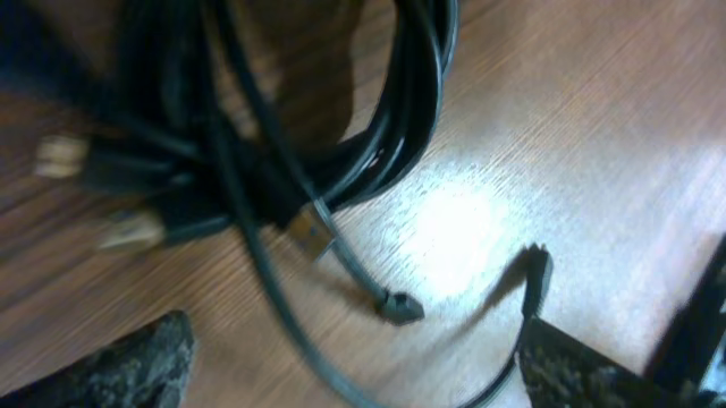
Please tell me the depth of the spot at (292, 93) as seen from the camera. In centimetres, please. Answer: approximately 14.0 cm
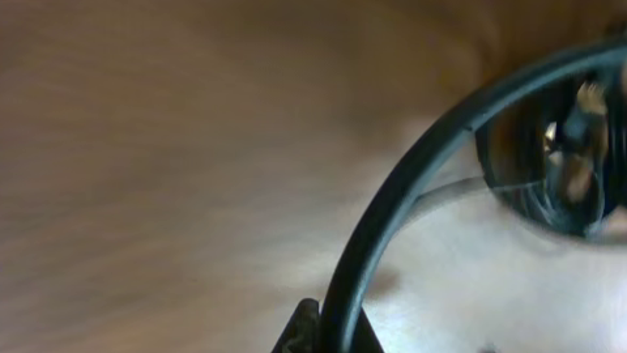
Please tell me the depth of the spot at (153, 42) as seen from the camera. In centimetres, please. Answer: approximately 13.5 cm
